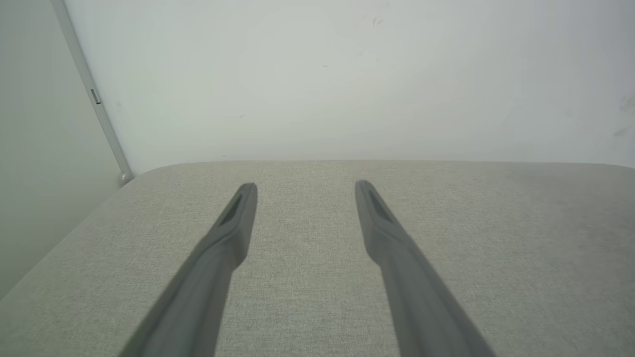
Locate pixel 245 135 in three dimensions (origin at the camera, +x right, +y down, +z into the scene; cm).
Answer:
(-18.7, -11.4, 65.0)

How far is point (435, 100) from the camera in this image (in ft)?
1.957

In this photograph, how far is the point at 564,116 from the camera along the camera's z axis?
616mm

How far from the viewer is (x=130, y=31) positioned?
1.692 feet

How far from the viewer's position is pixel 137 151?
67.5 cm

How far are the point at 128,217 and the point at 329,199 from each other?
0.285m

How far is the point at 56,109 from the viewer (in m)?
0.486

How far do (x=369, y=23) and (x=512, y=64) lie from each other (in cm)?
35.2

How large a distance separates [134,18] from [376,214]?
0.683 m

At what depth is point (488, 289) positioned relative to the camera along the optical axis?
24.4 cm

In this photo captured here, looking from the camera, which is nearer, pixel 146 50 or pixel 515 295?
pixel 515 295

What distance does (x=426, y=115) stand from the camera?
616 millimetres

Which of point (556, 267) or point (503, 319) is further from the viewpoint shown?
point (556, 267)

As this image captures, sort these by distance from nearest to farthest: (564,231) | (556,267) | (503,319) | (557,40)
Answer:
(503,319) < (556,267) < (564,231) < (557,40)

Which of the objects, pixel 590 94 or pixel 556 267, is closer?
pixel 556 267

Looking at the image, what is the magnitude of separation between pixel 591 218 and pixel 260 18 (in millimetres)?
664

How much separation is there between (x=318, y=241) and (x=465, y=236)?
178mm

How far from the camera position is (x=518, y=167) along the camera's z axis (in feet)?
1.526

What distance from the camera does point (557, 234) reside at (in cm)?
30.2

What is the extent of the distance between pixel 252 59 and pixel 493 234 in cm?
55.6

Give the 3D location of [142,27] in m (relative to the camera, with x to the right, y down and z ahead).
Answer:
(-0.378, -0.326, 0.513)

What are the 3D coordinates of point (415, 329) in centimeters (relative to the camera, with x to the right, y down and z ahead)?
(2.3, 3.5, 5.7)

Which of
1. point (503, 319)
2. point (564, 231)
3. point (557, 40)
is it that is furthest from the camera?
point (557, 40)
